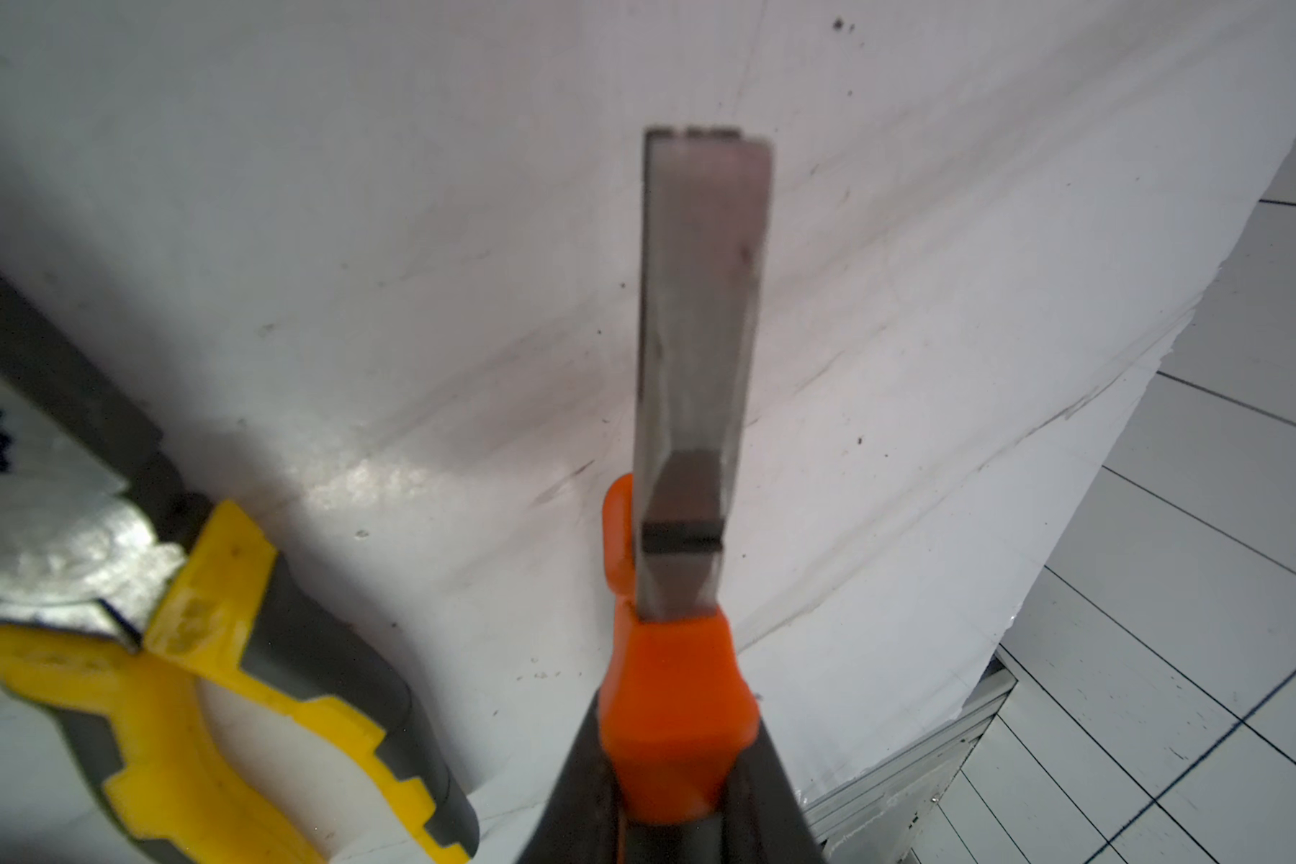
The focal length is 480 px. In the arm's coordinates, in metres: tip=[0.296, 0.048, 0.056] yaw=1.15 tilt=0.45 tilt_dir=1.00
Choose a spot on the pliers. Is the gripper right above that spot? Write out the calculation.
Pliers: at (151, 592)
Going straight down, the gripper lands at: (606, 560)
Error right in the picture ≈ -0.073 m
Error up in the picture ≈ 0.036 m, ignoring height (the point only appears below the landing spot because of the viewpoint)
Picture right, in the arm's axes = (cos(yaw), sin(yaw)) = (cos(1.15), sin(1.15)) = (0.408, 0.913)
Picture up, in the arm's axes = (-sin(yaw), cos(yaw)) = (-0.913, 0.408)
Move = error right × picture right + error up × picture up = -0.073 × (0.408, 0.913) + 0.036 × (-0.913, 0.408) = (-0.063, -0.052) m
Goal = tip + move = (0.296, 0.048) + (-0.063, -0.052) = (0.233, -0.004) m
Distance to move = √((-0.063)² + (-0.052)²) = 0.082 m
Lined up (within 0.02 m)? 0.082 ≥ 0.02, so no
